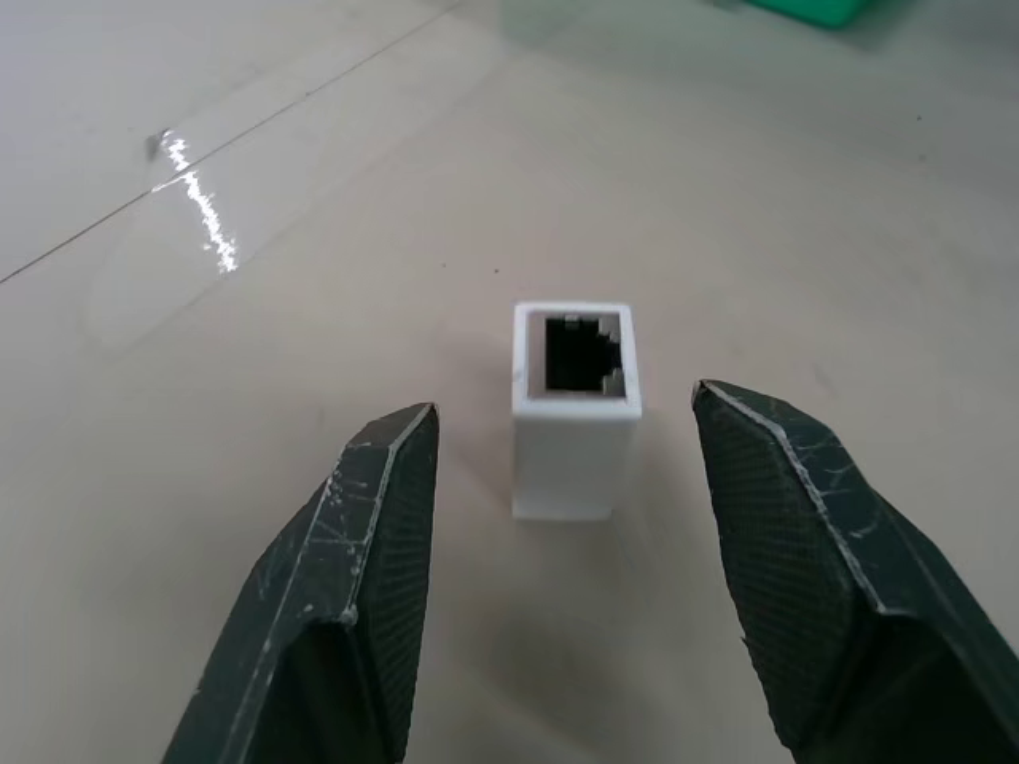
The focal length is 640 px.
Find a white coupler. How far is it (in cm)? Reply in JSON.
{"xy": [573, 411], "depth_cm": 8.2}
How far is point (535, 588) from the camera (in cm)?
10.0
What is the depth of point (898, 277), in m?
0.14
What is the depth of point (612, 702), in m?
0.09
